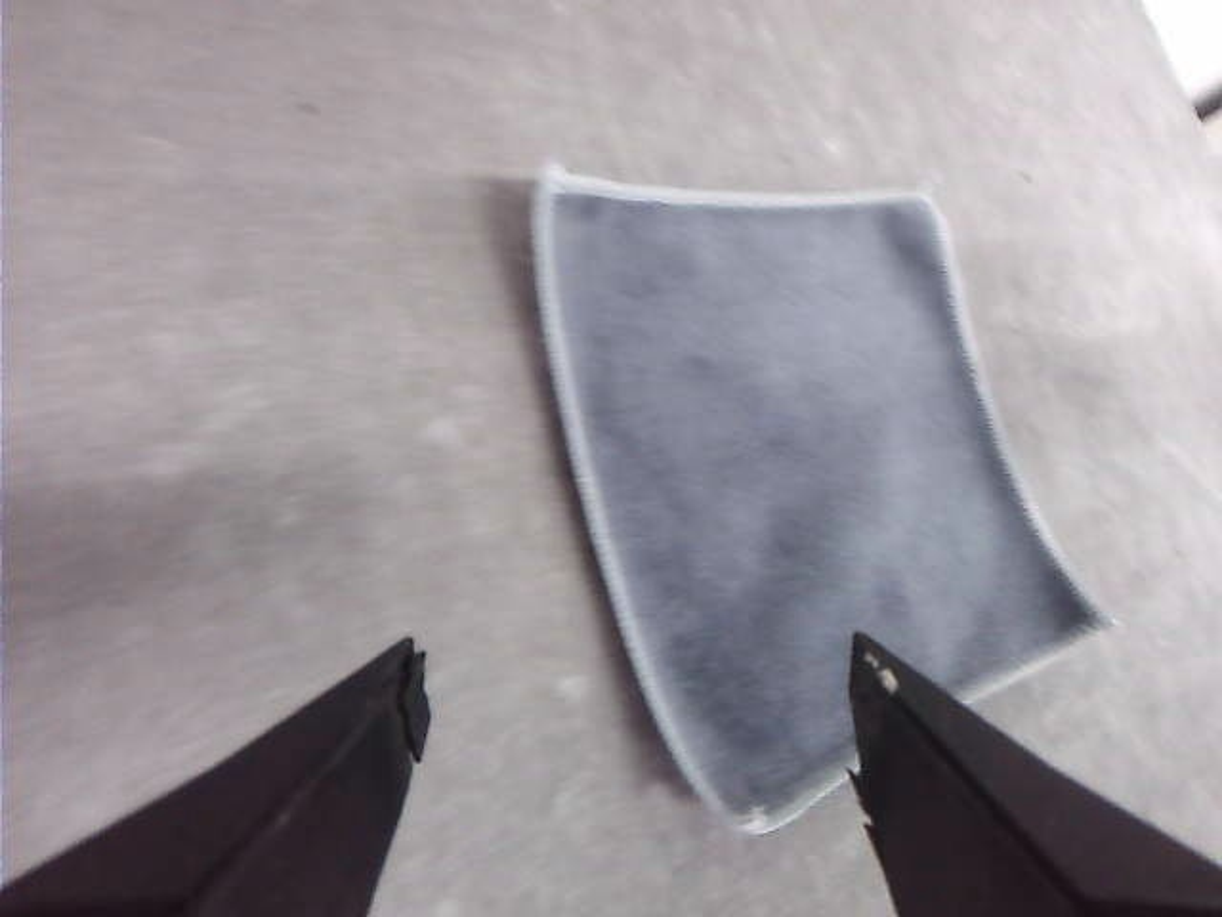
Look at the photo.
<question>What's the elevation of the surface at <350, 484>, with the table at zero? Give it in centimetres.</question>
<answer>Roughly 0.0 centimetres.</answer>
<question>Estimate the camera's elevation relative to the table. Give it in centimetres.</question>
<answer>Roughly 24.1 centimetres.</answer>
